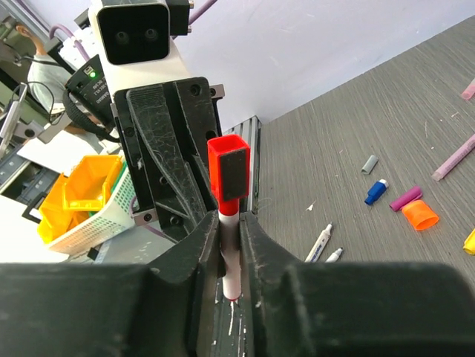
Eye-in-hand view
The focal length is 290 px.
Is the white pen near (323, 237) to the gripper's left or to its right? right
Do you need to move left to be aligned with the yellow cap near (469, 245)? no
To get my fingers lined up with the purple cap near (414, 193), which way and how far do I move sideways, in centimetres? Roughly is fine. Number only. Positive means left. -23
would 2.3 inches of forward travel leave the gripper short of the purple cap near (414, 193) yes
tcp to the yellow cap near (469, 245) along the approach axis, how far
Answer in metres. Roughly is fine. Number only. 0.06
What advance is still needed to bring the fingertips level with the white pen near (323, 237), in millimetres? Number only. 118
